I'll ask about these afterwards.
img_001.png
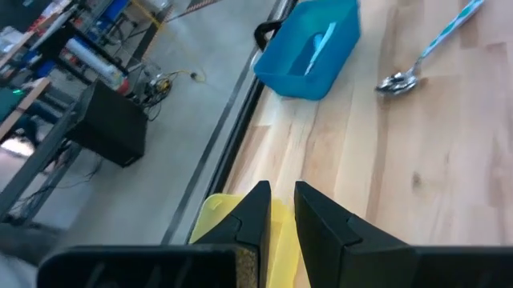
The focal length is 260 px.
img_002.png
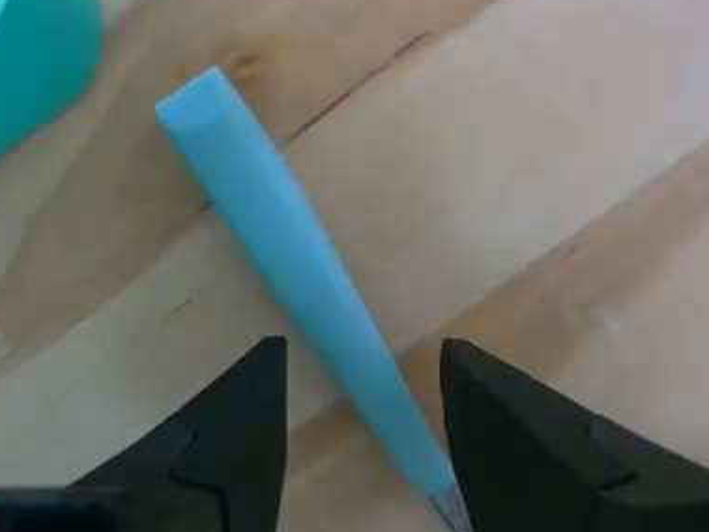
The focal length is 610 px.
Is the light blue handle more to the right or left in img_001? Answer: Right.
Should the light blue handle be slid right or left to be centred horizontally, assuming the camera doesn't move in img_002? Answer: Right.
